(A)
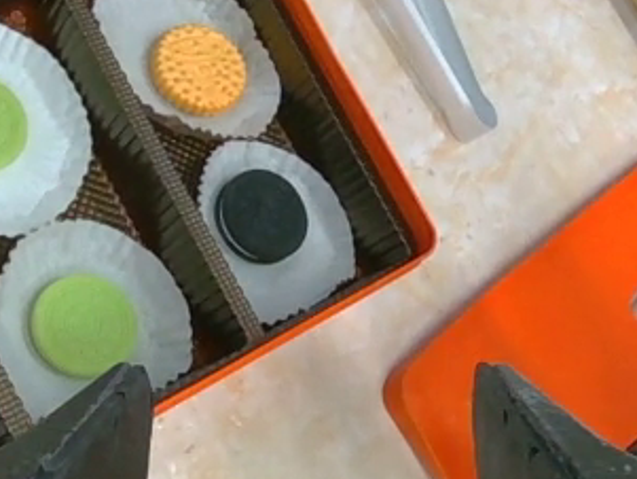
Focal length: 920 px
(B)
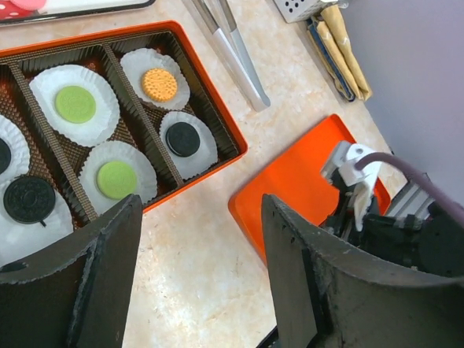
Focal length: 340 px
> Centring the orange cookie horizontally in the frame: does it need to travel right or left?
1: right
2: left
1
